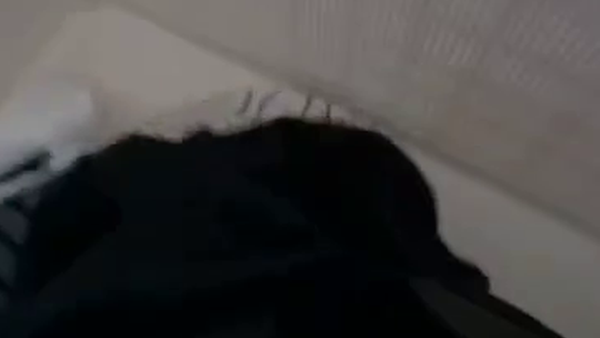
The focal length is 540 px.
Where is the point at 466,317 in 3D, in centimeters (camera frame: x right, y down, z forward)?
(2.6, 2.3, 8.3)

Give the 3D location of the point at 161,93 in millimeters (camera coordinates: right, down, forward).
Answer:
(-72, -39, 281)

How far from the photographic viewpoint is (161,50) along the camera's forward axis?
11.46 inches

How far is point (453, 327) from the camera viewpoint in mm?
80

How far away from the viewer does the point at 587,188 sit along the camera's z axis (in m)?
0.22

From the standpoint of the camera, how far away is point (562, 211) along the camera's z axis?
0.24 m

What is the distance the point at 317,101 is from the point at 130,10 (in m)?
0.12

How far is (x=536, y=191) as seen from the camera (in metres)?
0.24

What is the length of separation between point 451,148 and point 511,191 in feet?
0.12

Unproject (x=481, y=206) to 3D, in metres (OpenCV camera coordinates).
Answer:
(0.087, 0.018, 0.260)

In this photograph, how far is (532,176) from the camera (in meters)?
0.23

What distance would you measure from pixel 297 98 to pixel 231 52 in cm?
4.1

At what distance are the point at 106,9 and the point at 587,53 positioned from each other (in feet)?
0.80

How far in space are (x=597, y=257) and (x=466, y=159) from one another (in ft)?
0.25

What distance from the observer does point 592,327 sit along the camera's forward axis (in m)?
0.24

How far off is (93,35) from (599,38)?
245mm

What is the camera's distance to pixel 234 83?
282 millimetres

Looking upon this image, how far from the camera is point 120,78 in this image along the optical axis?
0.937 feet
